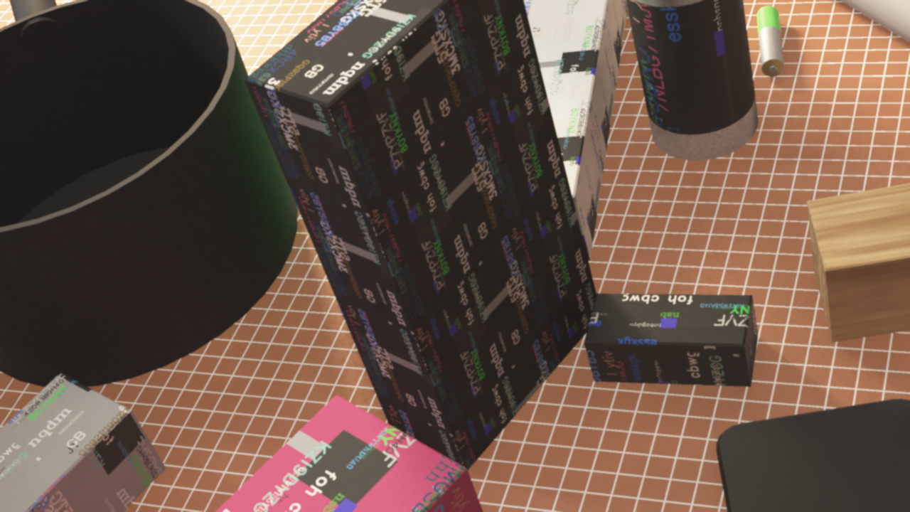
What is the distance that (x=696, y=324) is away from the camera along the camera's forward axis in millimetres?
536

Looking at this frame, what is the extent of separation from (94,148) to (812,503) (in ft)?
1.381

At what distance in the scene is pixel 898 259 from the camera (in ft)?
1.689

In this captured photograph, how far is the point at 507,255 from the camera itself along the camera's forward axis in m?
0.519

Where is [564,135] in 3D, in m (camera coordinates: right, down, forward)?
(0.047, -0.052, 0.615)

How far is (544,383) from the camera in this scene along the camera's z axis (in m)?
0.565

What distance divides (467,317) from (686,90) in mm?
168

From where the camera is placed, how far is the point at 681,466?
1.705 ft

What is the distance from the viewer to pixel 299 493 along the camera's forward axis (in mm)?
448

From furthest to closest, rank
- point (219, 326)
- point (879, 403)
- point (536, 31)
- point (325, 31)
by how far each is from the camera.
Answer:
1. point (536, 31)
2. point (219, 326)
3. point (879, 403)
4. point (325, 31)

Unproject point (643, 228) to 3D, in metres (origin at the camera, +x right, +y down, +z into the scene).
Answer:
(0.081, -0.012, 0.617)

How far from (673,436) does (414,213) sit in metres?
0.137

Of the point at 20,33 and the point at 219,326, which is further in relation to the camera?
the point at 20,33

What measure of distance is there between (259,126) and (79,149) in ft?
0.468

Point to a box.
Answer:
[434, 205]

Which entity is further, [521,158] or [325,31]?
[521,158]

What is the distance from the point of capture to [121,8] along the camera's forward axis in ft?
2.255

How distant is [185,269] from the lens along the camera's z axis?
604mm
